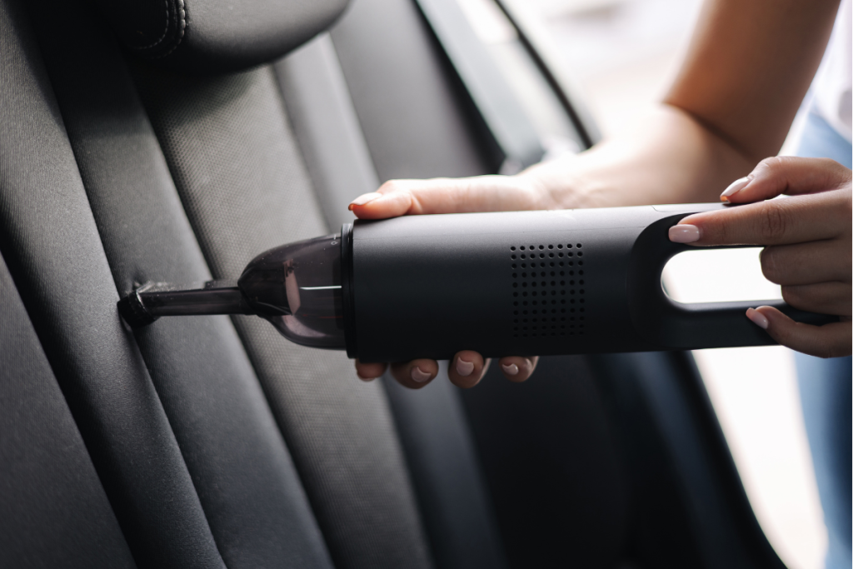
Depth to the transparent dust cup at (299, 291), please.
36.4 centimeters

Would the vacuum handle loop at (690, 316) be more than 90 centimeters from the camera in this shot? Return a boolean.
False

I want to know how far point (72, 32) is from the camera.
35.0 centimeters

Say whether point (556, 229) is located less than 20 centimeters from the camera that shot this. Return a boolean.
False

